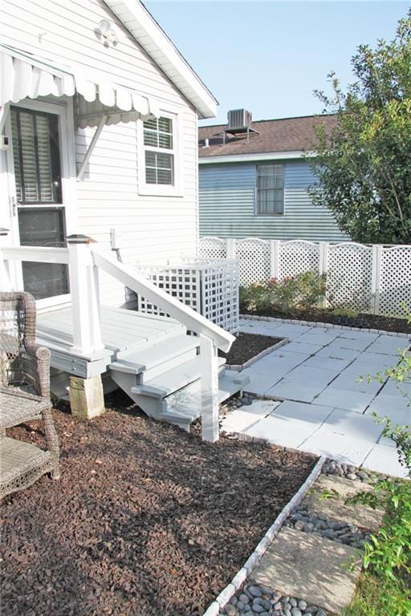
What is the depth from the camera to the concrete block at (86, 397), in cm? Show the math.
Opposite edges: (86, 378), (86, 419)
True size across the line of sight ≈ 33.9 cm
Apparent size = 419 - 378 = 41 px
Focal length ≈ 490 px
Depth = focal length × true size / apparent size = 490 × 33.9 / 41 = 405.1 cm
